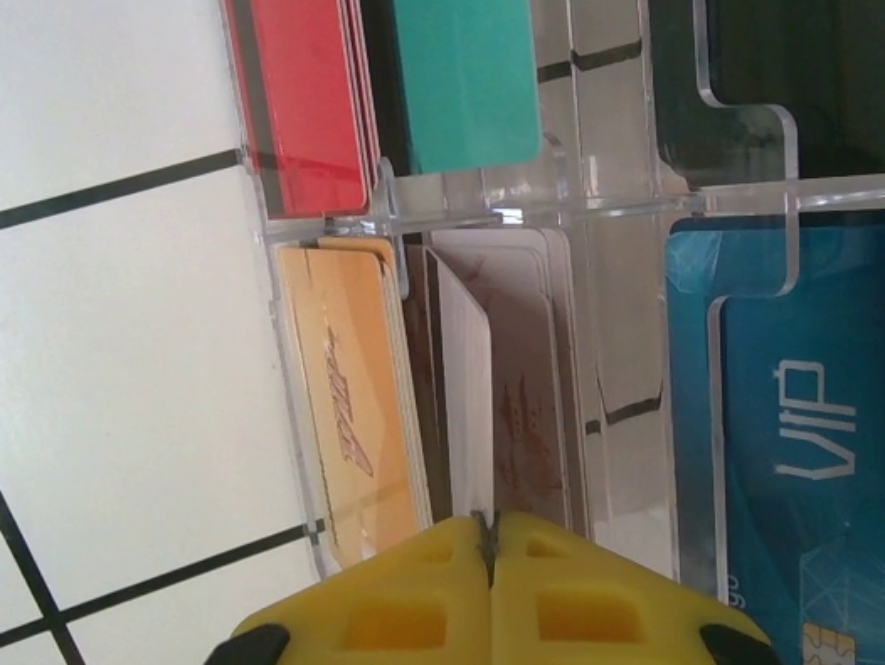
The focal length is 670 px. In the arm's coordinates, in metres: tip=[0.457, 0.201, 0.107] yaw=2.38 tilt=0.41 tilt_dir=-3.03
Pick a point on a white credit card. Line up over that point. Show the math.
White credit card: pixel (463, 389)
Where the gripper would land: (438, 466)
Error right in the picture: about 0.003 m
Error up in the picture: about 0.018 m
Picture right, in the arm's axes = (cos(yaw), sin(yaw)) = (cos(2.38), sin(2.38)) = (-0.724, 0.690)
Picture up, in the arm's axes = (-sin(yaw), cos(yaw)) = (-0.690, -0.724)
Move = error right * picture right + error up * picture up = 0.003 * (-0.724, 0.690) + 0.018 * (-0.690, -0.724) = (-0.015, -0.011) m
Target = tip + move = (0.457, 0.201) + (-0.015, -0.011) = (0.442, 0.190) m
Distance to move = sqrt((-0.015)^2 + (-0.011)^2) = 0.019 m
Lined up already (within 0.02 m)? 0.019 < 0.02, so yes
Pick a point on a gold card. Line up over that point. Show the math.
Gold card: pixel (350, 406)
Where the gripper would land: (438, 466)
Error right in the picture: about -0.015 m
Error up in the picture: about 0.007 m
Picture right, in the arm's axes = (cos(yaw), sin(yaw)) = (cos(2.38), sin(2.38)) = (-0.724, 0.690)
Picture up, in the arm's axes = (-sin(yaw), cos(yaw)) = (-0.690, -0.724)
Move = error right * picture right + error up * picture up = -0.015 * (-0.724, 0.690) + 0.007 * (-0.690, -0.724) = (0.006, -0.015) m
Target = tip + move = (0.457, 0.201) + (0.006, -0.015) = (0.463, 0.186) m
Distance to move = sqrt(0.006^2 + (-0.015)^2) = 0.016 m
Lined up already (within 0.02 m)? 0.016 < 0.02, so yes
